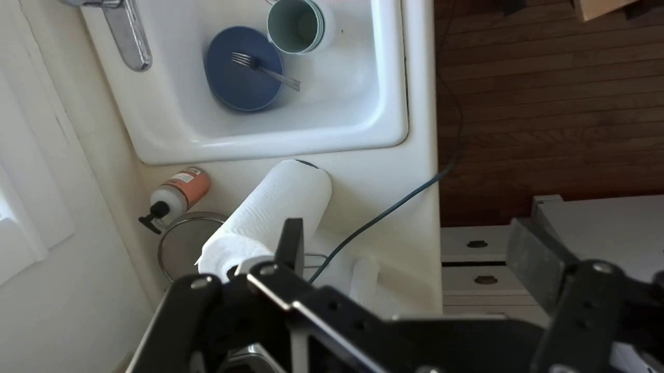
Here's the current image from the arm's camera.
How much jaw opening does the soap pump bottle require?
6.5 cm
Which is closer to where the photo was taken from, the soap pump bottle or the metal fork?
the soap pump bottle
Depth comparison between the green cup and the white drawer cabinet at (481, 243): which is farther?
the white drawer cabinet
